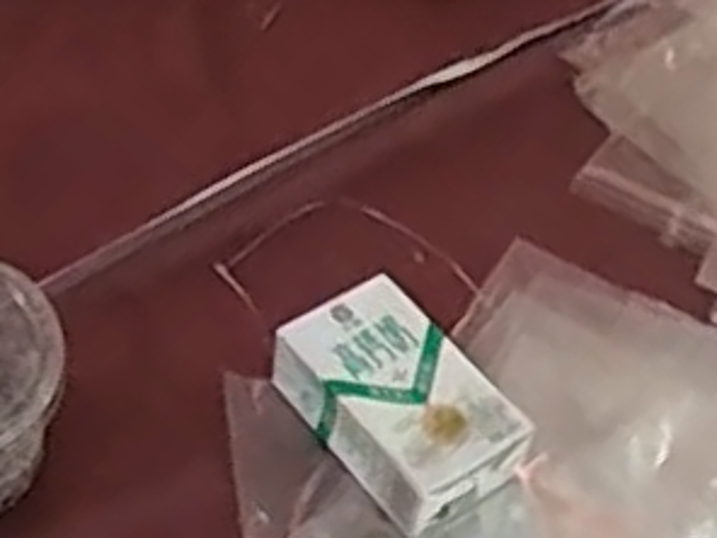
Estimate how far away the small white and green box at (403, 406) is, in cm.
63.7
